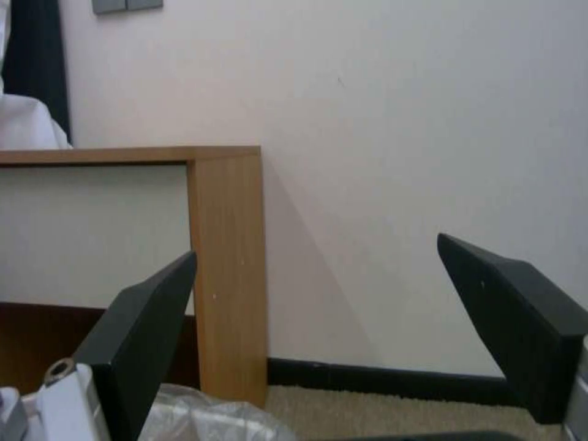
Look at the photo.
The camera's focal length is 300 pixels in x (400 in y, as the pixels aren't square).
> closer to camera: the spot at pixel <373, 394> or the spot at pixel <229, 301>?
the spot at pixel <229, 301>
> Is the spot at pixel <184, 66> less than 0.4 m out from the lens?
no
> farther from camera: the spot at pixel <76, 219> or the spot at pixel <237, 63>?
the spot at pixel <237, 63>
> Find the depth of the spot at pixel <184, 219>. (in meters)
~0.369 m
